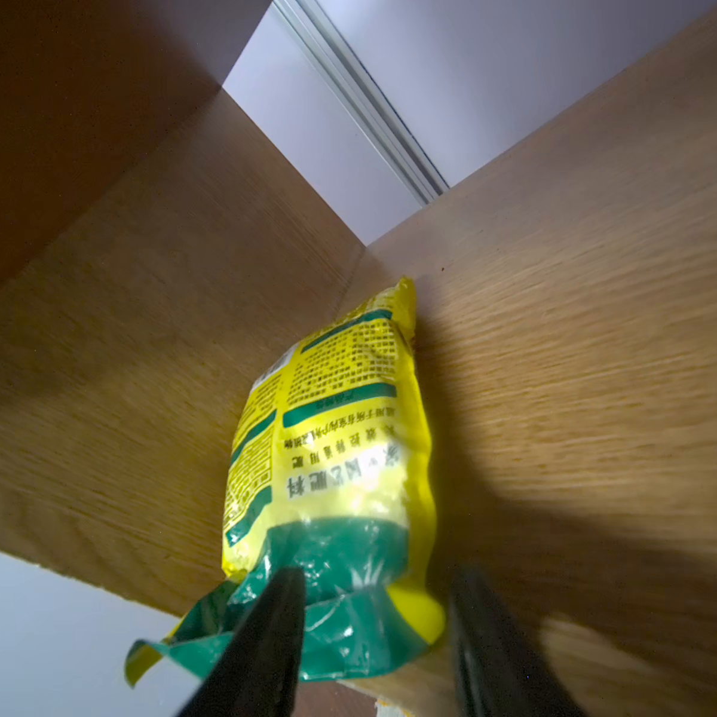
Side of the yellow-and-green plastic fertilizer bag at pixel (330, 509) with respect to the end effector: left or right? left
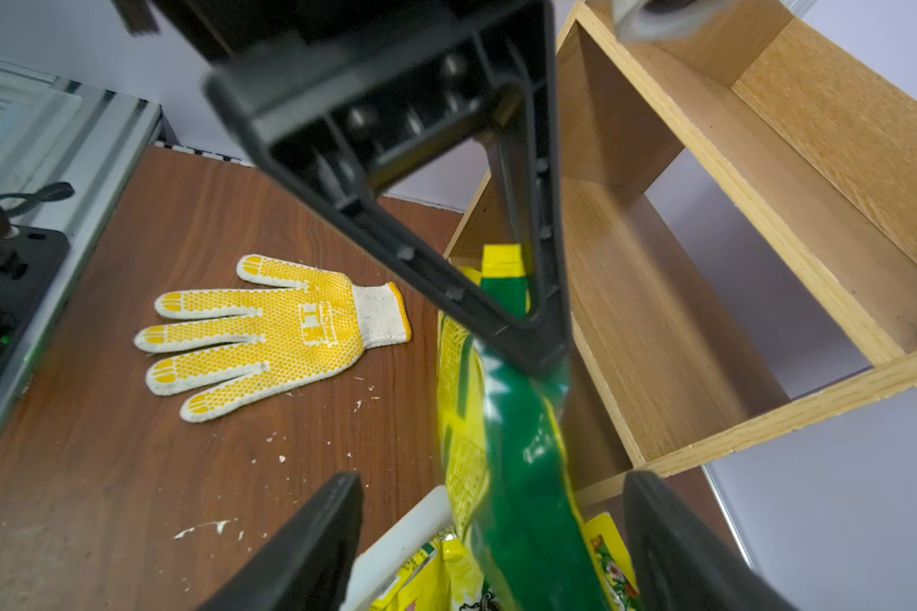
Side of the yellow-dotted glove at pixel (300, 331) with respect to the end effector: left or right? left
